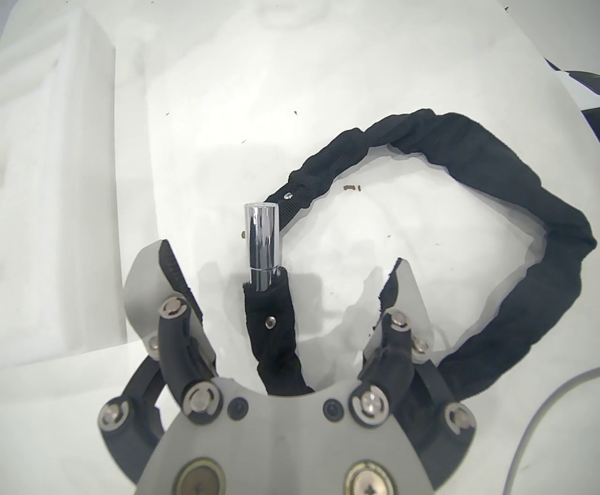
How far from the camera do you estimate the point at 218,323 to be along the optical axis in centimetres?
14.5

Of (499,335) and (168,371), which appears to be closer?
(168,371)

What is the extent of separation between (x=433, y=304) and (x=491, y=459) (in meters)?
0.091

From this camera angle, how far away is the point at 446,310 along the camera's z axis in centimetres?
13.3

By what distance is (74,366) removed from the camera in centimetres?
14.6

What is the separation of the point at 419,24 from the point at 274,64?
0.134 m

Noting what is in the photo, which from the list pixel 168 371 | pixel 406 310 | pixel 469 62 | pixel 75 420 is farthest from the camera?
pixel 469 62

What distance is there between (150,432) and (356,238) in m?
0.137

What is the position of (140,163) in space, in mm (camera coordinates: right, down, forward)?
(-120, -72, 179)

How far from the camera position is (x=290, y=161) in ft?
0.541

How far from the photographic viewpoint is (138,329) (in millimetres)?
85

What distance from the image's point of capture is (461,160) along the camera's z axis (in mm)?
137

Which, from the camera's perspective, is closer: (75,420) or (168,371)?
(168,371)

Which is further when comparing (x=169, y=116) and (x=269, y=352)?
(x=169, y=116)

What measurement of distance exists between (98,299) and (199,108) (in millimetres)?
166

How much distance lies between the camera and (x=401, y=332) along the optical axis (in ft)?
0.268

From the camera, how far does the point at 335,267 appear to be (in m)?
0.145

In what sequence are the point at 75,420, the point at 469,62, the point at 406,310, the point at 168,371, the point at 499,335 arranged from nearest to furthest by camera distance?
1. the point at 168,371
2. the point at 406,310
3. the point at 499,335
4. the point at 75,420
5. the point at 469,62

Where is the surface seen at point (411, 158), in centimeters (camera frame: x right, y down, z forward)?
(8.8, -6.5, 15.5)

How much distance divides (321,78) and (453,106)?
10.4cm

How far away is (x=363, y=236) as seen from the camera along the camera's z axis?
148mm

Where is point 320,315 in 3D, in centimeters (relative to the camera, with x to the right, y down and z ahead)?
(2.1, 4.0, 14.0)

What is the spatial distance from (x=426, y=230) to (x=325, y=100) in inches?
4.93
